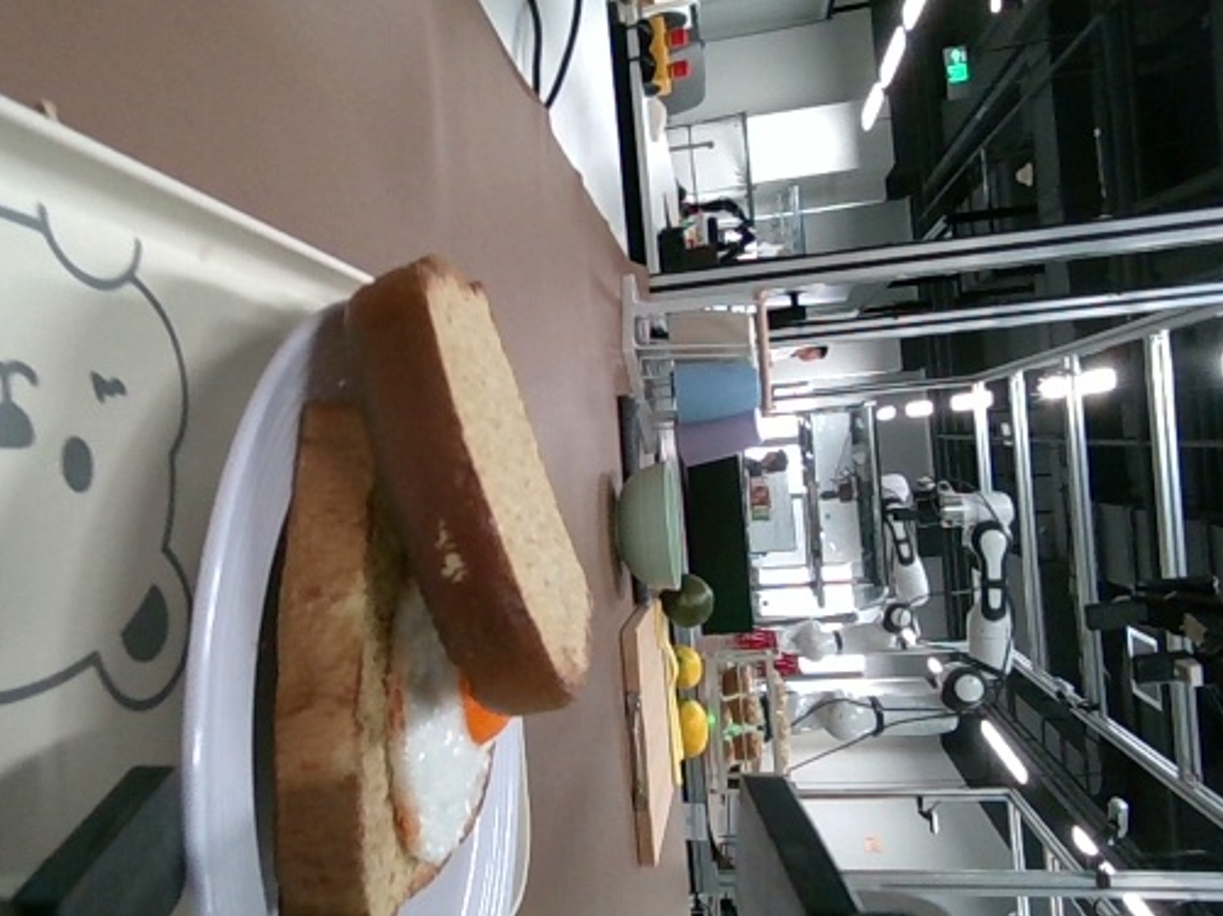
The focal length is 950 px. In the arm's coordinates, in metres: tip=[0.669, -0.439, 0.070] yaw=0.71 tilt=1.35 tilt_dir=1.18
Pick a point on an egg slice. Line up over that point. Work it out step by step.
Egg slice: at (440, 756)
Spot straight below the gripper: (262, 829)
Gap right in the picture ≈ 0.058 m
Gap up in the picture ≈ 0.017 m
Picture right, in the arm's axes = (cos(yaw), sin(yaw)) = (cos(0.71), sin(0.71)) = (0.758, 0.652)
Picture up, in the arm's axes = (-sin(yaw), cos(yaw)) = (-0.652, 0.758)
Move = gap right × picture right + gap up × picture up = 0.058 × (0.758, 0.652) + 0.017 × (-0.652, 0.758) = (0.033, 0.051) m
New position = tip + move = (0.669, -0.439) + (0.033, 0.051) = (0.702, -0.388) m
Distance to move = √(0.033² + 0.051²) = 0.061 m
Lined up before the move (within 0.02 m)? 0.061 ≥ 0.02, so no
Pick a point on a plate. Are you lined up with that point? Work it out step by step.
Plate: at (233, 680)
Spot straight below the gripper: (262, 829)
Gap right in the picture ≈ -0.016 m
Gap up in the picture ≈ 0.024 m
Picture right, in the arm's axes = (cos(yaw), sin(yaw)) = (cos(0.71), sin(0.71)) = (0.758, 0.652)
Picture up, in the arm's axes = (-sin(yaw), cos(yaw)) = (-0.652, 0.758)
Move = gap right × picture right + gap up × picture up = -0.016 × (0.758, 0.652) + 0.024 × (-0.652, 0.758) = (-0.028, 0.008) m
New position = tip + move = (0.669, -0.439) + (-0.028, 0.008) = (0.641, -0.431) m
Distance to move = √((-0.028)² + 0.008²) = 0.029 m
Lined up (within 0.02 m)? 0.029 ≥ 0.02, so no
